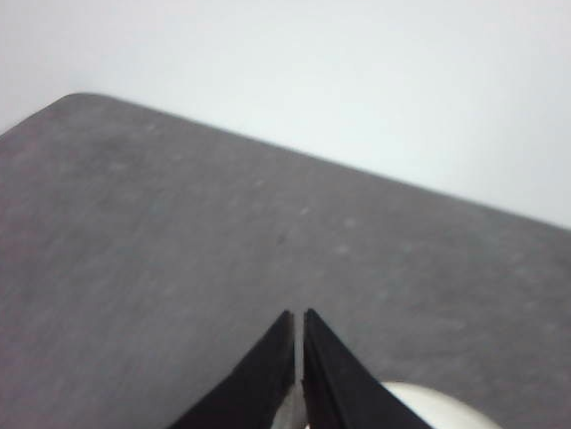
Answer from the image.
[INFO] the desk @ <172, 255> distance to camera: 44.4cm
[INFO] measured depth of pixel <326, 82>: 70.4cm
[INFO] closer: pixel <345, 188> or pixel <35, 260>: pixel <35, 260>
